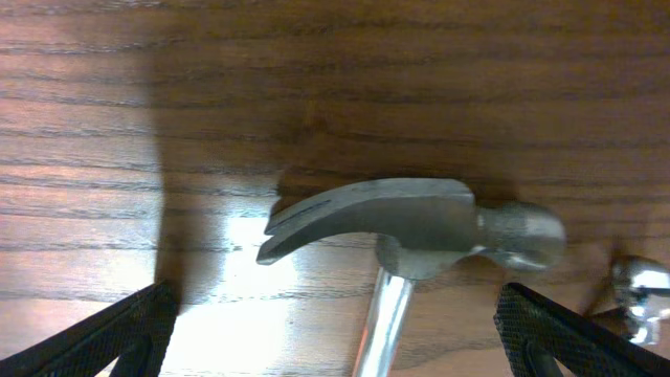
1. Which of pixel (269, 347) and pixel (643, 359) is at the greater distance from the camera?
pixel (269, 347)
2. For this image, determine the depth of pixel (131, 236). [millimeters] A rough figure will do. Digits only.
89
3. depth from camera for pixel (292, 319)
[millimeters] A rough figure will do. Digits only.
100
